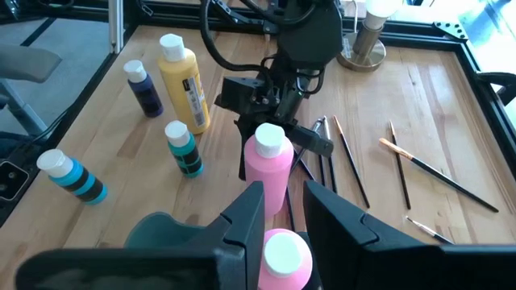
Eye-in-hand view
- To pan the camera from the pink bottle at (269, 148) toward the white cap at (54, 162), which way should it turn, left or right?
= left
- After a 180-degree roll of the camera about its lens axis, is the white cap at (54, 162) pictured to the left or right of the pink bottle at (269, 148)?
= right
